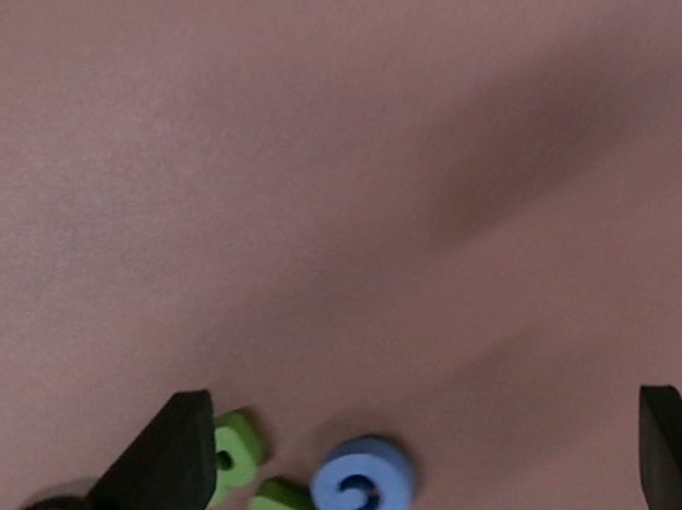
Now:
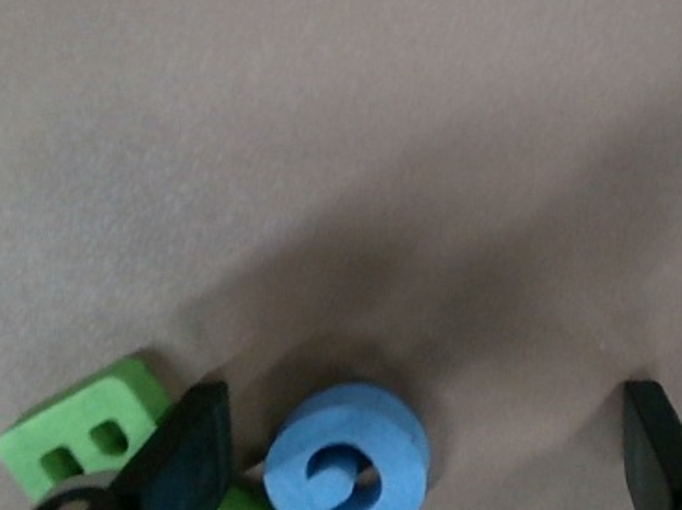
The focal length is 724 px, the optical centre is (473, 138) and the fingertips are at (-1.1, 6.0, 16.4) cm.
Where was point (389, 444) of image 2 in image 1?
[388, 478]
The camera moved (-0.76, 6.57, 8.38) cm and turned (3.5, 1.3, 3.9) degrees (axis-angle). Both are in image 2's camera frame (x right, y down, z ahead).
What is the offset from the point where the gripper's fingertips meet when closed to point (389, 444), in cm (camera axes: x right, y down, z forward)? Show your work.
In image 1: (388, 478)
Lens distortion: small
Without the rotation = (388, 478) rotated by (-3.5, -1.3, -3.9) degrees = (394, 540)
Parallax in y = 540 - 444 = 96 px
Pixels from centre = 540 - 138 = 402 px
Depth = (focal length × move down - pixels from centre × move ahead) / parallax = (724 × 6.57 - 402 × 8.38) / 96 = (4756.68 - 3368.76) / 96 = 1387.92 / 96 = 14.5 cm
Right of the camera = (x - centre x) × depth / focal length = (389 - 473) × 14.5 / 724 = -1.7 cm
Down from the camera = (y - centre y) × depth / focal length = (444 - 138) × 14.5 / 724 = 6.1 cm
Offset = (right, down, depth) - fingertips = (-1.7, 6.1, 14.5) - (-1.1, 6.0, 16.4) = (-0.6, 0.1, -1.9) cm
Between the fingers? yes
